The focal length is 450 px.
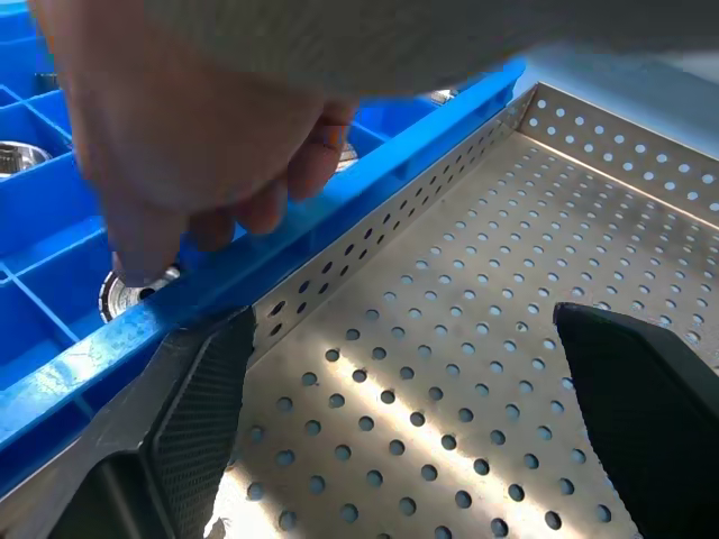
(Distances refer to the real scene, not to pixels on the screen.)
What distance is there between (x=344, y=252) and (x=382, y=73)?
0.152 m

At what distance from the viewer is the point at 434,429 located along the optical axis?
0.187 metres

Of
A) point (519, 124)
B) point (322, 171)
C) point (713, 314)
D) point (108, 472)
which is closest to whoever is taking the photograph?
point (108, 472)

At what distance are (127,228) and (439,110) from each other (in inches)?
7.45

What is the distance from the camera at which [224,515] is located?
0.154 m

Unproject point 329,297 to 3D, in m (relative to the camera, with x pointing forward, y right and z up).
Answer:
(0.224, -0.011, -0.015)

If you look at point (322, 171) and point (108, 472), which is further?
point (322, 171)

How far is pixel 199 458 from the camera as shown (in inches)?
2.70

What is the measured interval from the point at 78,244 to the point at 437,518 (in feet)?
0.567

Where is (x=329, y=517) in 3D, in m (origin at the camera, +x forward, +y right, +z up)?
(0.159, -0.008, -0.091)

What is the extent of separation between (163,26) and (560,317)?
0.094 meters

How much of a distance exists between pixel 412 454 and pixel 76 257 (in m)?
0.155

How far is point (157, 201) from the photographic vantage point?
0.305 feet

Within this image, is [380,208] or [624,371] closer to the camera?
[624,371]

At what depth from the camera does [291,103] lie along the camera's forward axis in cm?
7.2

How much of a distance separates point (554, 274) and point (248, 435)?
193 millimetres

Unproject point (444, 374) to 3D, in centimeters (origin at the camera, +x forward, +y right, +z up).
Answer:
(20.6, 4.3, -5.0)

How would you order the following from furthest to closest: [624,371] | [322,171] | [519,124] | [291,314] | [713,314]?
[519,124] > [713,314] > [291,314] > [322,171] > [624,371]

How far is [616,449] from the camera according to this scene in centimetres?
7.7

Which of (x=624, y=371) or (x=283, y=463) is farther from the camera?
(x=283, y=463)

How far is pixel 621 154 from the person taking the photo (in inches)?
12.92

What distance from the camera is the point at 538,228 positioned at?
0.285 metres

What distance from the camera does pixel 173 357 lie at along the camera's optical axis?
0.230ft
